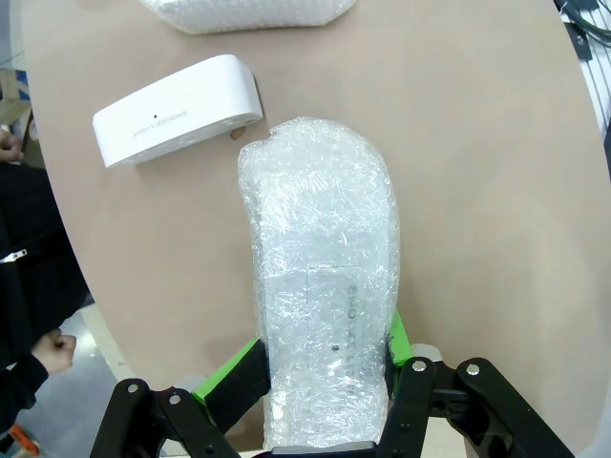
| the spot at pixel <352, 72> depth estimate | 10.9 in |
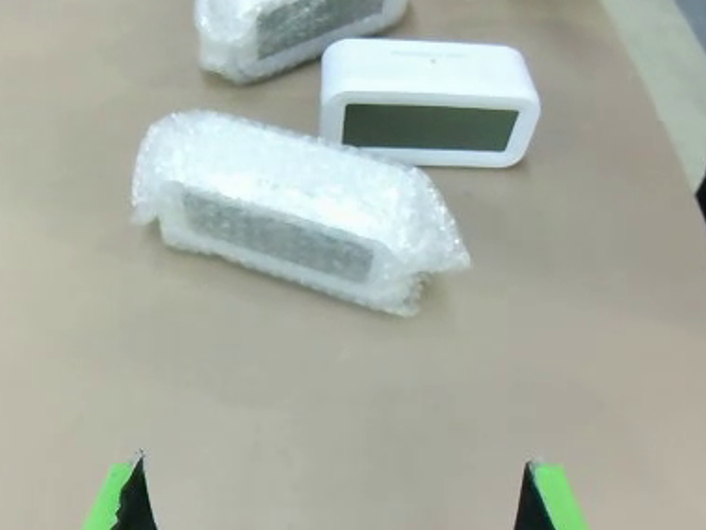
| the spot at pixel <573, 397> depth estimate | 14.8 in |
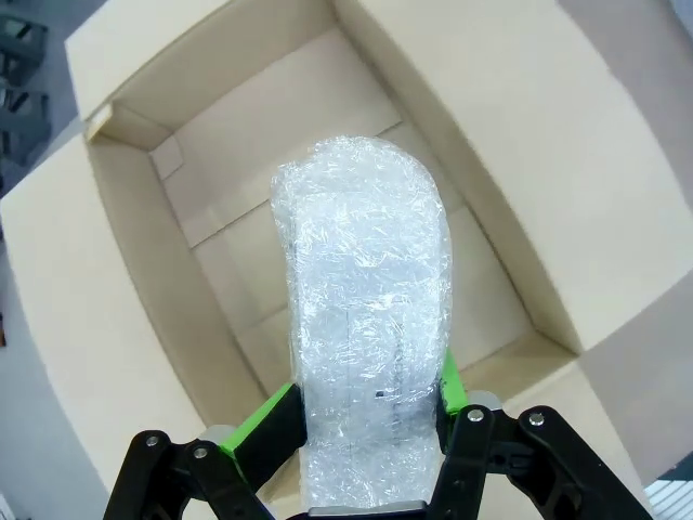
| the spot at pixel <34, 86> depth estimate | 62.0 in |
